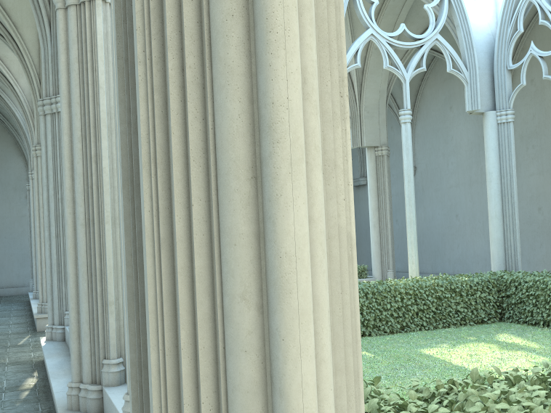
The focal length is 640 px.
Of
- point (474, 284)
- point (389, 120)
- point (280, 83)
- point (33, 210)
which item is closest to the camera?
point (280, 83)

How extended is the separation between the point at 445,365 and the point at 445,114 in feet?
48.5

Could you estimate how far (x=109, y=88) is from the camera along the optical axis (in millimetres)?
5461

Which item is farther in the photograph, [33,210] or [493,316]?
[33,210]

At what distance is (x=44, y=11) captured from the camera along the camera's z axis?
9774 millimetres

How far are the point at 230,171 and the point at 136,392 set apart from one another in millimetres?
950

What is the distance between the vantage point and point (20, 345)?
38.1 feet

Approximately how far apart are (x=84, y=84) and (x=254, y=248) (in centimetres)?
412

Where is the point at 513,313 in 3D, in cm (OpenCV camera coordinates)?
(416, 187, 1140)

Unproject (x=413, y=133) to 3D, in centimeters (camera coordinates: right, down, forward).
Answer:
(486, -259, 2309)

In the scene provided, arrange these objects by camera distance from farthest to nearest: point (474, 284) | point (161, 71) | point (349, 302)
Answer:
point (474, 284), point (349, 302), point (161, 71)

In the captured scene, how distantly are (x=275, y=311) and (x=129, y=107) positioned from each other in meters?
1.00

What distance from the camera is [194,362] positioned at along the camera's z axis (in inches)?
72.9

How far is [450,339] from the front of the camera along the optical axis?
994 cm

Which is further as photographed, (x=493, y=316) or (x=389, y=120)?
(x=389, y=120)

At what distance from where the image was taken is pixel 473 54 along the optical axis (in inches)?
504

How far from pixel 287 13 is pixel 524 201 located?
1786 centimetres

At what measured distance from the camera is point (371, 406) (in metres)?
3.02

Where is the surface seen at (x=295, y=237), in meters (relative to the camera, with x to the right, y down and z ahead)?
(0.05, 0.09, 1.76)

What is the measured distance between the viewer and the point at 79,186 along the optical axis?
5.43 metres

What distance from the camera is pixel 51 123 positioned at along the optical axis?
977 cm

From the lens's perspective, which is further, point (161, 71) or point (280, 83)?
point (161, 71)

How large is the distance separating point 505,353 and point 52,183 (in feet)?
22.7
